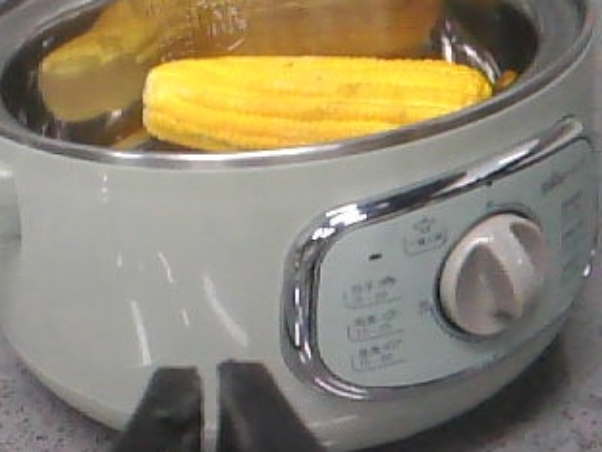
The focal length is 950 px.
Point (x=126, y=313) nearer to the lens than point (x=379, y=64)? Yes or no? Answer: yes
depth from camera for point (x=502, y=153)
(in mm) Roughly is fine. Answer: approximately 289 millimetres
Work out how far point (x=327, y=340) is from the camera's viewpoint. (in mm) Roughly is fine. Answer: approximately 286 millimetres
